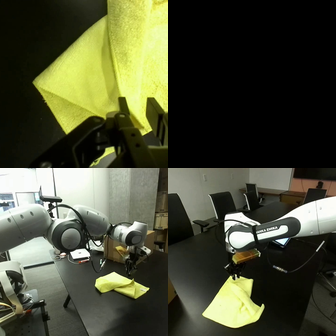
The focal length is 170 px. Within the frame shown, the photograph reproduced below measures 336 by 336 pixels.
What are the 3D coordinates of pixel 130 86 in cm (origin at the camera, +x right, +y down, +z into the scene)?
(5.9, 0.3, 21.3)

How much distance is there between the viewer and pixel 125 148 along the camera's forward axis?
86mm

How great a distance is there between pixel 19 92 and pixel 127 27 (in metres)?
0.18

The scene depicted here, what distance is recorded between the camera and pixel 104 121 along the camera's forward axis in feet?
0.40

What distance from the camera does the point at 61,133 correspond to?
0.28 meters

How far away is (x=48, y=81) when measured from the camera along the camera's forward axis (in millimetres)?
226

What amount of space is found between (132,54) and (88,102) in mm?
85

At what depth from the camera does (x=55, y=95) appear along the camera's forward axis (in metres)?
0.23

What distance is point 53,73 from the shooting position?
226mm

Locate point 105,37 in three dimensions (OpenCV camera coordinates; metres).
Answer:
(0.028, -0.060, 0.219)

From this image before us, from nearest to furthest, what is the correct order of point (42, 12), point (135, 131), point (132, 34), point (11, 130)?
point (135, 131)
point (132, 34)
point (42, 12)
point (11, 130)

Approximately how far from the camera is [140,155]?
0.08m

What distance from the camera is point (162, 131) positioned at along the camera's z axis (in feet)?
0.41

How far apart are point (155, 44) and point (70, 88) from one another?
0.14 m

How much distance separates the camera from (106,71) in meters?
0.23

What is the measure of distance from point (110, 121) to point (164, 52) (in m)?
0.16

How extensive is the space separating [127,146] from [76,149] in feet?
0.09

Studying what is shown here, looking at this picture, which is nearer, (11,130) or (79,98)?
(79,98)

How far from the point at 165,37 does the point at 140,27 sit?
61 mm

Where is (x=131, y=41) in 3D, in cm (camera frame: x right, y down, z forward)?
(5.8, -5.2, 20.4)

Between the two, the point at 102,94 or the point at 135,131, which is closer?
the point at 135,131

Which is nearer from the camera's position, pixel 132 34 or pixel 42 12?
pixel 132 34

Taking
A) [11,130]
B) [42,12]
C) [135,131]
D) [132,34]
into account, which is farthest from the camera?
[11,130]
